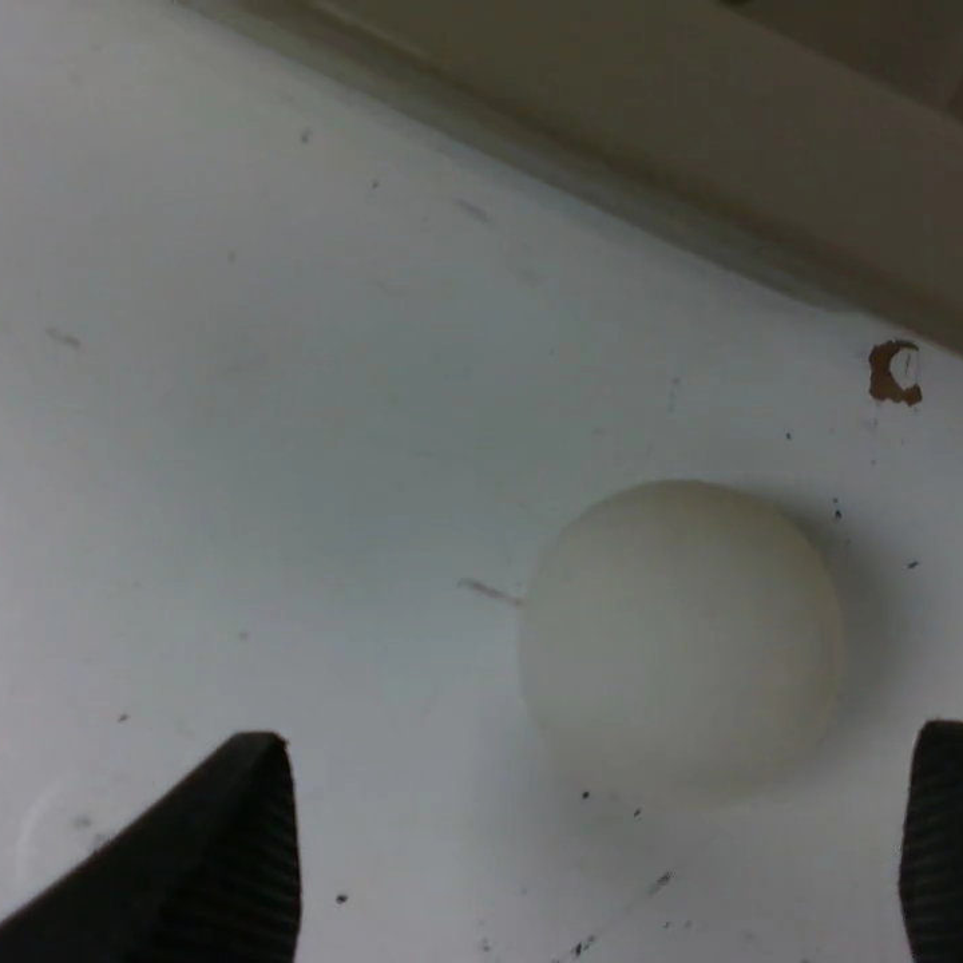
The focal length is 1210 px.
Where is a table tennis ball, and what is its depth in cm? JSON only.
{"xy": [682, 610], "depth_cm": 17.3}
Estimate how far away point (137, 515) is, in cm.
16.5
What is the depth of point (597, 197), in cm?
17.8
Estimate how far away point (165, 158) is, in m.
0.172
